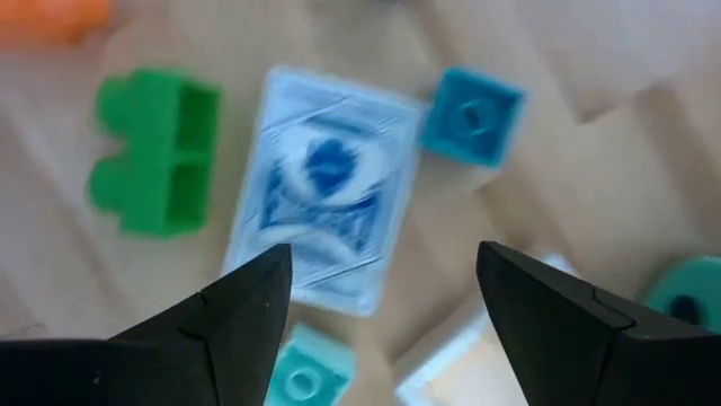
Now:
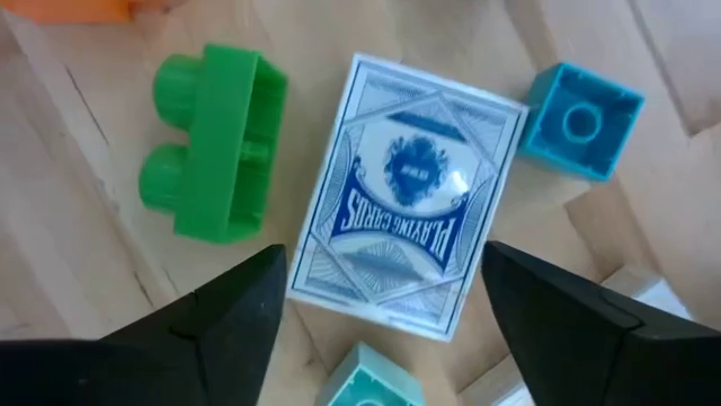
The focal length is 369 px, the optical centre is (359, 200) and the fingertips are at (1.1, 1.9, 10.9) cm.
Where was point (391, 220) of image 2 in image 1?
[312, 211]
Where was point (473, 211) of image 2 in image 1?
[383, 199]
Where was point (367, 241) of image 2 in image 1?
[291, 232]
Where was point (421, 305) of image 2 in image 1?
[344, 285]
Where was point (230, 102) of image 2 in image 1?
[158, 120]
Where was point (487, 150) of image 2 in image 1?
[391, 146]
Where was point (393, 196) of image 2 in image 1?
[312, 191]
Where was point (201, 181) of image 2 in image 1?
[138, 185]
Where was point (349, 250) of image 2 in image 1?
[276, 240]
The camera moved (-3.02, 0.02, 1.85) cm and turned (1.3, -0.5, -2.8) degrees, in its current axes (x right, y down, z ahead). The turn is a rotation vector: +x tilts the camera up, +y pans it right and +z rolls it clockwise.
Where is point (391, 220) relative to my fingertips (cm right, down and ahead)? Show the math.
Match in image 1: (312, 211)
Lens distortion: small
Corrected for the turn = (312, 211) rotated by (-1.3, 0.5, 2.8) degrees = (315, 217)
Shift in x = 315 - 391 = -76 px
Pixels from centre = 315 - 359 = -44 px
Depth = (focal length * move right - pixels from centre * move ahead) / shift = (369 * (-3.02) - (-44) * 1.85) / (-76) = (-1114.38 - (-81.4)) / (-76) = -1032.98 / (-76) = 13.6 cm
Right of the camera = (x - centre x) * depth / focal length = (391 - 359) * 13.6 / 369 = 1.2 cm
Down from the camera = (y - centre y) * depth / focal length = (220 - 200) * 13.6 / 369 = 0.7 cm
Offset = (right, down, depth) - fingertips = (1.2, 0.7, 13.6) - (1.1, 1.9, 10.9) = (0.1, -1.2, 2.7) cm
Between the fingers? no
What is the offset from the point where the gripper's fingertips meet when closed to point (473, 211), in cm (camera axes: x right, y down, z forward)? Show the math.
Match in image 1: (383, 199)
Lens distortion: small
Corrected for the turn = (383, 199) rotated by (-1.3, 0.5, 2.8) degrees = (386, 209)
Shift in x = 386 - 473 = -87 px
Pixels from centre = 386 - 359 = 27 px
Depth = (focal length * move right - pixels from centre * move ahead) / shift = (369 * (-3.02) - 27 * 1.85) / (-87) = (-1114.38 - 49.95) / (-87) = -1164.33 / (-87) = 13.4 cm
Right of the camera = (x - centre x) * depth / focal length = (473 - 359) * 13.4 / 369 = 4.1 cm
Down from the camera = (y - centre y) * depth / focal length = (211 - 200) * 13.4 / 369 = 0.4 cm
Offset = (right, down, depth) - fingertips = (4.1, 0.4, 13.4) - (1.1, 1.9, 10.9) = (3.0, -1.5, 2.5) cm
Between the fingers? no
